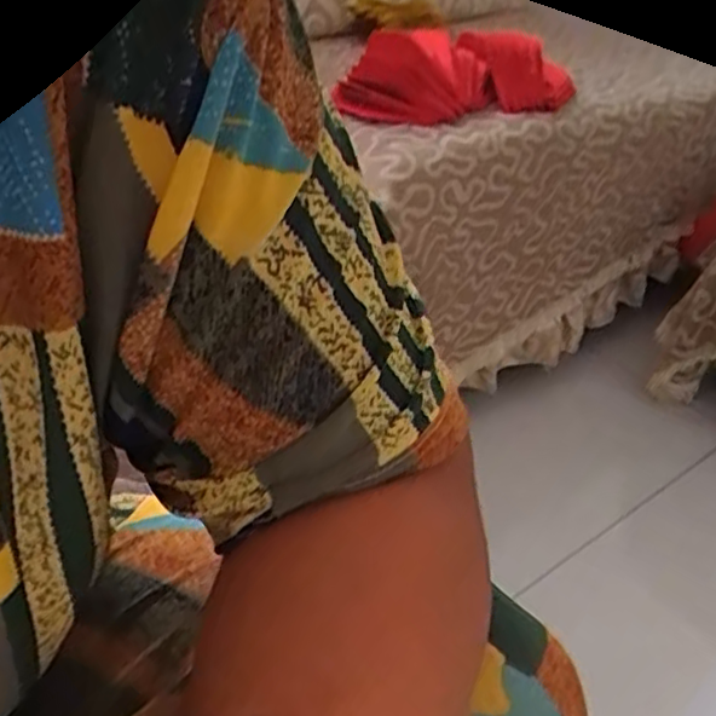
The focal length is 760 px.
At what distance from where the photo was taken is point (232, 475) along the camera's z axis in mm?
246

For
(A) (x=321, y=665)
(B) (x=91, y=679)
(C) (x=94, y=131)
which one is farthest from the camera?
(B) (x=91, y=679)

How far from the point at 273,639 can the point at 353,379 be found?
8.1 centimetres

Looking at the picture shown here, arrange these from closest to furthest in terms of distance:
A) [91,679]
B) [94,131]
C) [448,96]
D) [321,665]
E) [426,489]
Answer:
[94,131], [321,665], [426,489], [91,679], [448,96]

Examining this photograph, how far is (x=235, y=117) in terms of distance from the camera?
0.644ft

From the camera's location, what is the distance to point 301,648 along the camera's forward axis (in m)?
0.214

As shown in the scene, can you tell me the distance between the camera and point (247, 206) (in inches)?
8.14

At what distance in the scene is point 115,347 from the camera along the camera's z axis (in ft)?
0.697

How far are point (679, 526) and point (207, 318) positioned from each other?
136.5cm

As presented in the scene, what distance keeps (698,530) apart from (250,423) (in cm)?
131.4

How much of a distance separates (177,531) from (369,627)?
154mm

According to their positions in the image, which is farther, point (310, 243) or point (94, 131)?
point (310, 243)

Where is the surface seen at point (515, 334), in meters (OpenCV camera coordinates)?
(0.251, -0.037, 1.206)

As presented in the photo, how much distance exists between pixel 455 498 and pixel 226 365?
0.337ft

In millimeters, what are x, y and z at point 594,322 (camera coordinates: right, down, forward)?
(463, -70, 1484)

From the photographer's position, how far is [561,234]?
46.48 inches

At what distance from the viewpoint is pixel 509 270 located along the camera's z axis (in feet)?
3.500

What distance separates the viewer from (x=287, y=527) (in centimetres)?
24.7

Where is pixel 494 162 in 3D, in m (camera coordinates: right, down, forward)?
(0.172, -0.247, 0.958)

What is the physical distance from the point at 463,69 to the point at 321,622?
2.858ft

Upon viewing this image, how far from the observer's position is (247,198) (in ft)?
0.677

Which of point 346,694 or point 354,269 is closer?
point 346,694

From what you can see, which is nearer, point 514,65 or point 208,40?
point 208,40
